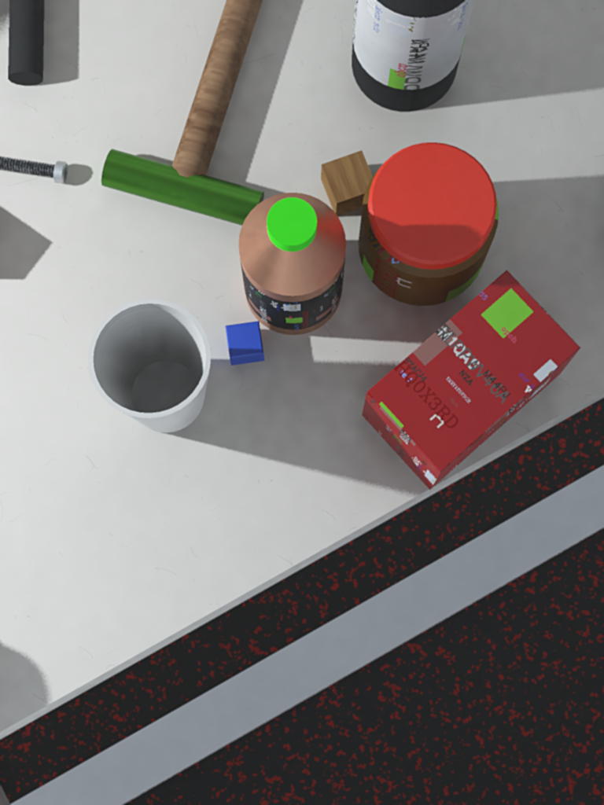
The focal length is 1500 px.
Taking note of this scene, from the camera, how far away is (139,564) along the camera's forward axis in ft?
3.300

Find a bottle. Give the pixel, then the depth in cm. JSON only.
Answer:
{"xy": [292, 262], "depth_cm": 91.8}

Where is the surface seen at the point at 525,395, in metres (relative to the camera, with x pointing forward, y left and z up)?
(0.947, -0.141, 0.005)

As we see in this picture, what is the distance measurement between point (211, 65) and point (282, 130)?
6.7cm

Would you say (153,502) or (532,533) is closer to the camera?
(532,533)

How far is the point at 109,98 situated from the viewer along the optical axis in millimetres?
1070

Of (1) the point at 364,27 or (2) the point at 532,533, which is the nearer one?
(2) the point at 532,533

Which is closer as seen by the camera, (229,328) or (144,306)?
(144,306)

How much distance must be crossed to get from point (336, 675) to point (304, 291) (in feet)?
1.361

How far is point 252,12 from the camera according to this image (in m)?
1.060

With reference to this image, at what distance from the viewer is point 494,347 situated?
0.953 meters

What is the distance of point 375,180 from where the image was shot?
3.141 ft

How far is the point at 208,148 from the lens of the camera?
104.1 centimetres

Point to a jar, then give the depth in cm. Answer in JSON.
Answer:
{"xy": [427, 223], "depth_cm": 95.1}

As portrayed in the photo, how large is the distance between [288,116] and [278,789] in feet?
3.316

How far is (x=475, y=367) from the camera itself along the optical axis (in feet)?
3.118

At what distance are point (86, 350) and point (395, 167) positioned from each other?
24.9 cm

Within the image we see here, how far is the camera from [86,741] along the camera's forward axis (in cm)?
183.3

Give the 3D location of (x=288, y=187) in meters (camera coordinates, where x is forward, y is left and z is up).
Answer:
(1.057, 0.010, 0.151)
